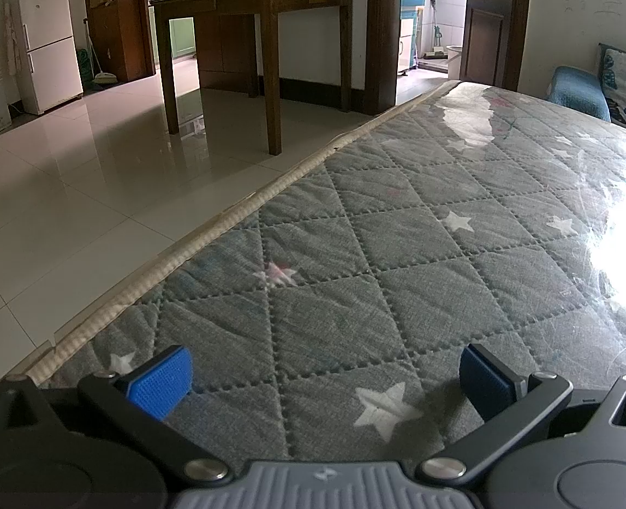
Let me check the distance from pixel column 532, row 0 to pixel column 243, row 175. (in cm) 159.2 cm.
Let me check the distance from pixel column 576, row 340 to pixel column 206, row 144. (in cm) 203.3 cm.
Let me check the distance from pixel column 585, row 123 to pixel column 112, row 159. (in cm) 206.2 cm.
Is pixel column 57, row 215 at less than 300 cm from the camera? Yes.
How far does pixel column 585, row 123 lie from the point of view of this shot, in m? 0.408 m.
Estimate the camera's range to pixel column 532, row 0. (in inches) 56.3 in.
